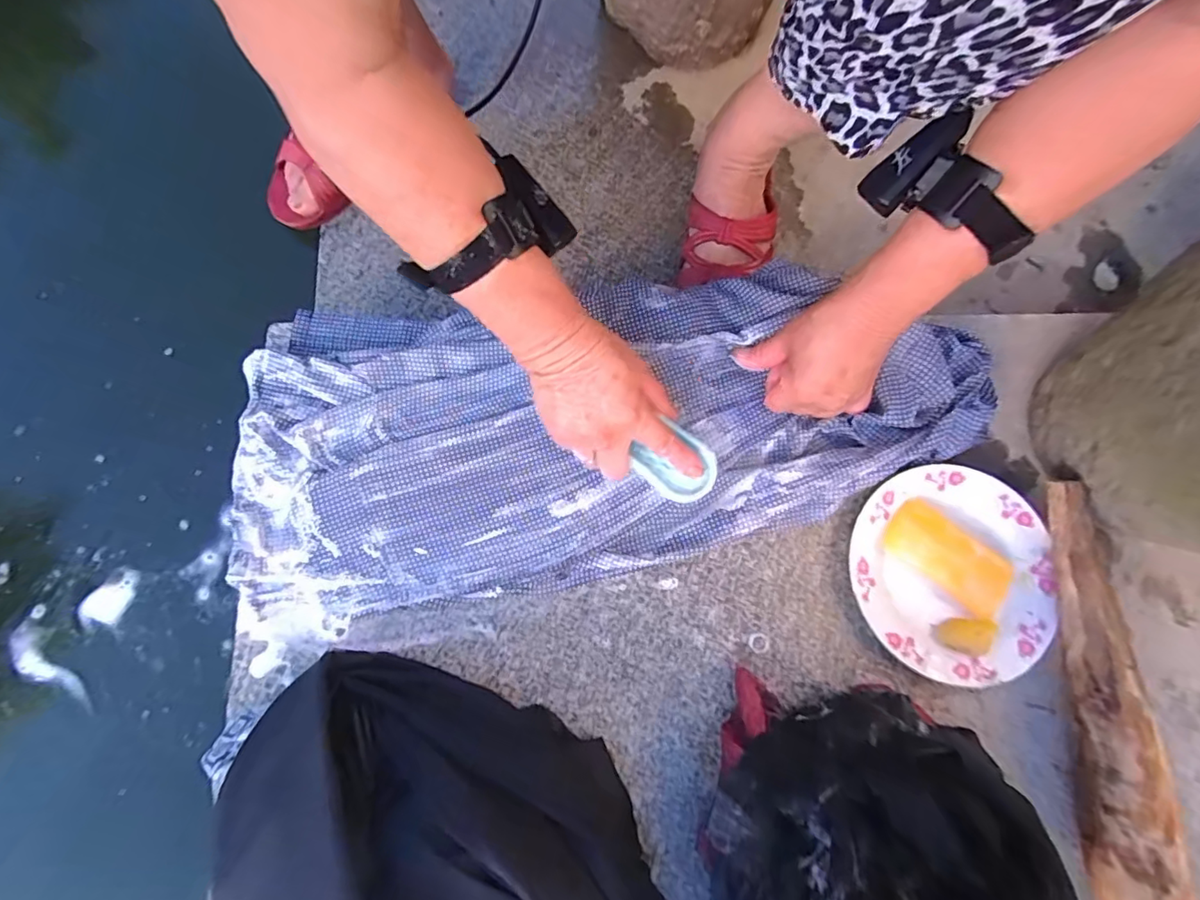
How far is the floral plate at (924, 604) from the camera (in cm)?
42.1
